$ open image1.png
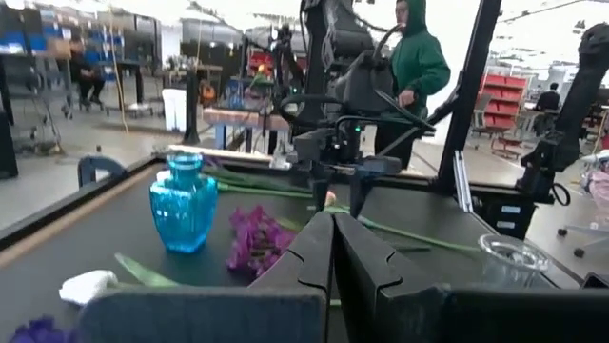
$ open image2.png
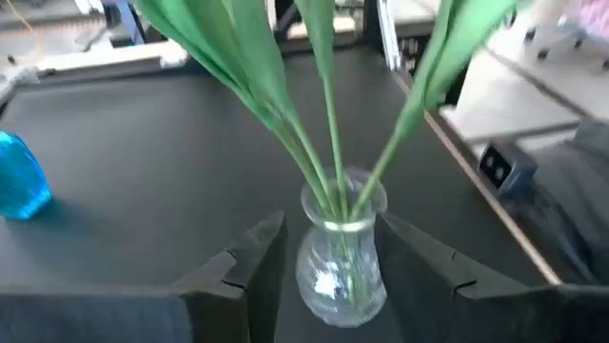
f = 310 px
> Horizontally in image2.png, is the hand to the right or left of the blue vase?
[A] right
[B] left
A
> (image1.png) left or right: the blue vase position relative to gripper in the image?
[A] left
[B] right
A
